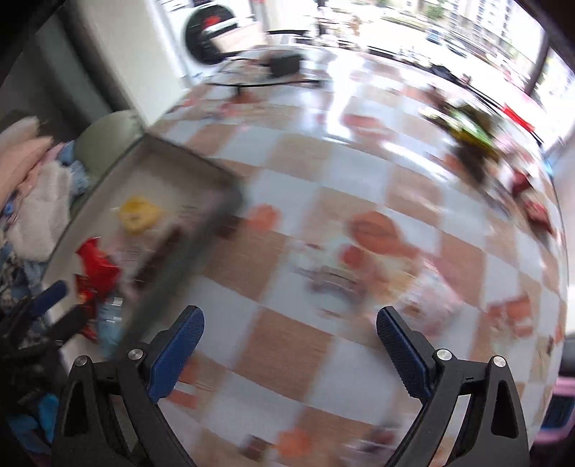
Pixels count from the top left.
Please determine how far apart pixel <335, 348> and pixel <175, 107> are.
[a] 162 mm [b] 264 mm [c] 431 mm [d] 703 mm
c
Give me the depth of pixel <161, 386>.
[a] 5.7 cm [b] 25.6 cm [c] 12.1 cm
a
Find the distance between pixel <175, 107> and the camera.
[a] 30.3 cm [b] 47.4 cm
a
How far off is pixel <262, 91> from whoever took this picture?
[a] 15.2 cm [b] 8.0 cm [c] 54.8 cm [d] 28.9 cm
d
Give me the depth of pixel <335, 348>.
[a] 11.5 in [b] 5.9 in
b
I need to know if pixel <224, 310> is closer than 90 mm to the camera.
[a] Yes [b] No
b
